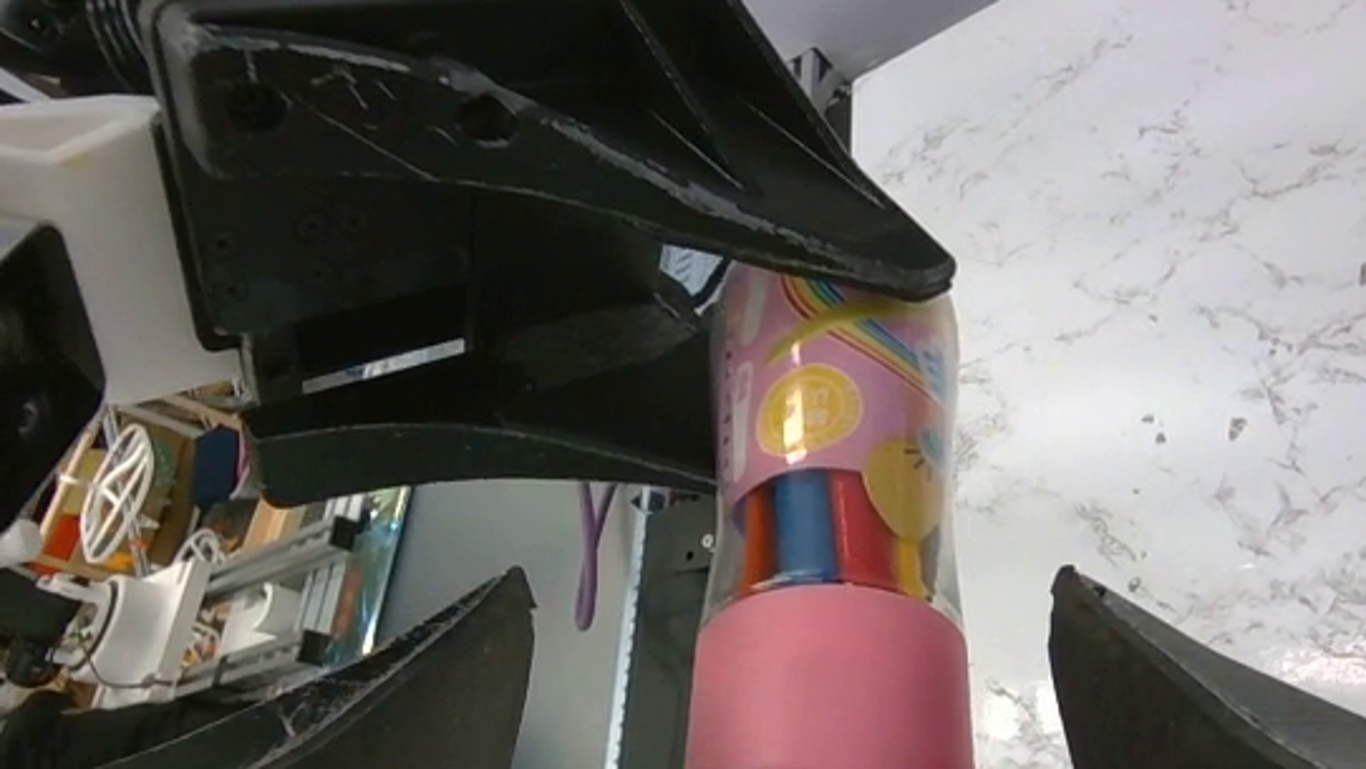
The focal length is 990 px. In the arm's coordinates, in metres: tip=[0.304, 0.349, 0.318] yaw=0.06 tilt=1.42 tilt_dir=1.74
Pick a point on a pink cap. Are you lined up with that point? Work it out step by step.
Pink cap: pixel (827, 727)
Spot straight below the gripper: (789, 601)
Gap right in the picture ≈ 0.011 m
Gap up in the picture ≈ -0.023 m
Picture right, in the arm's axes = (cos(yaw), sin(yaw)) = (cos(0.06), sin(0.06)) = (0.998, 0.060)
Picture up, in the arm's axes = (-sin(yaw), cos(yaw)) = (-0.060, 0.998)
Move = gap right · picture right + gap up · picture up = 0.011 · (0.998, 0.060) + (-0.023) · (-0.060, 0.998) = (0.012, -0.022) m
New position = tip + move = (0.304, 0.349) + (0.012, -0.022) = (0.316, 0.327) m
Distance to move = √(0.012² + (-0.022)²) = 0.025 m
Lined up (within 0.02 m)? 0.025 ≥ 0.02, so no
